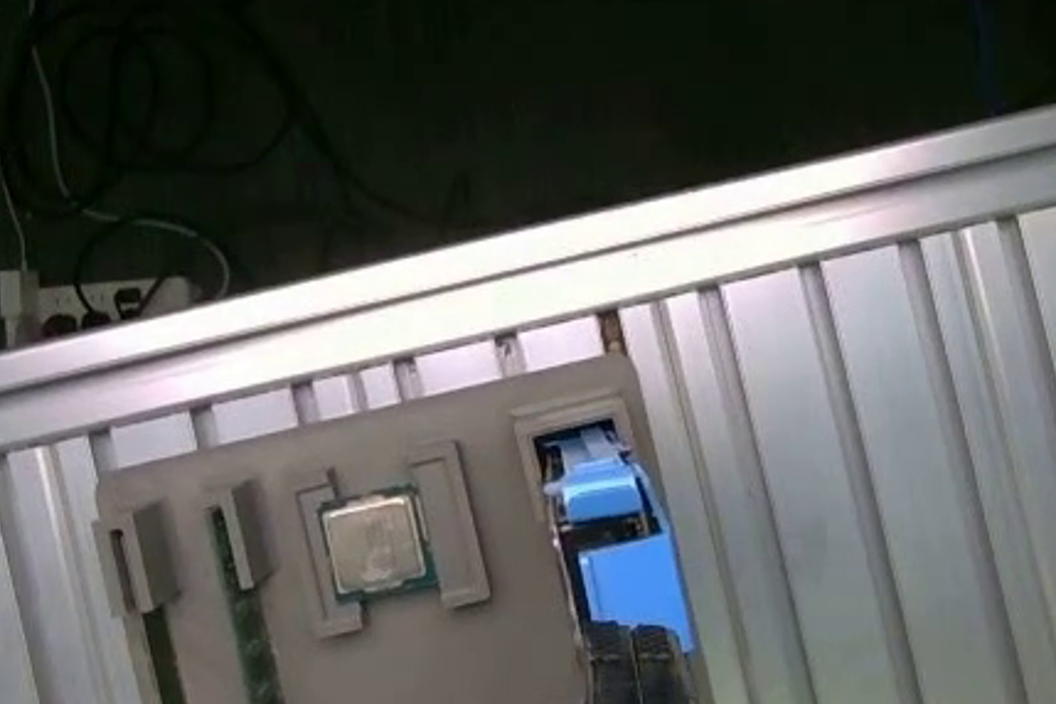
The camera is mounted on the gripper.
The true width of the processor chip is 3.4 cm.
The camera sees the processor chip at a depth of 34.9 cm.
